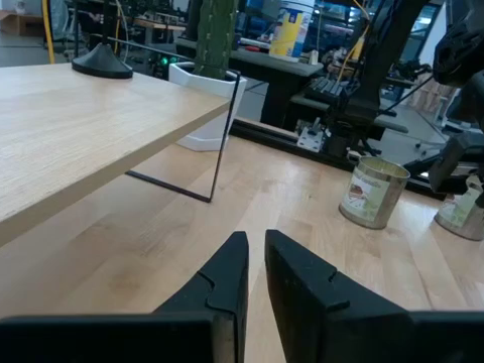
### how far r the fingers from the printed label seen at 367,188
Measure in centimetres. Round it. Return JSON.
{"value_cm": 42}

